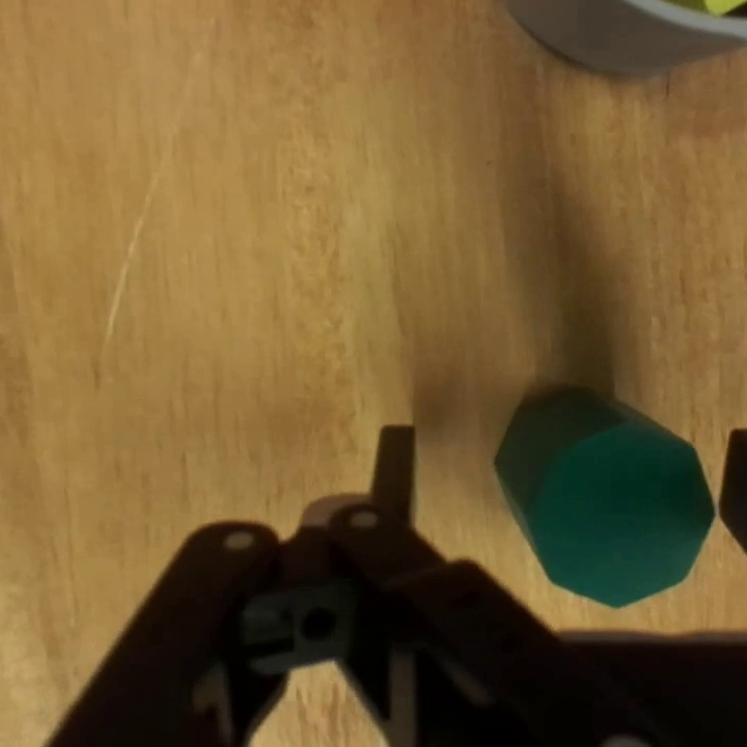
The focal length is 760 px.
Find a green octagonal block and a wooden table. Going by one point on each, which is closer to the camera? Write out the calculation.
Green octagonal block: at (617, 513), depth ≈ 15.1 cm
Wooden table: at (232, 258), depth ≈ 17.7 cm
Compare the depths: 15.1 < 17.7
Answer: green octagonal block
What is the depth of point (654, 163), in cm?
18.0
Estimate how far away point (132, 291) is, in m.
0.18
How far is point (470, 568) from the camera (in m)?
0.10
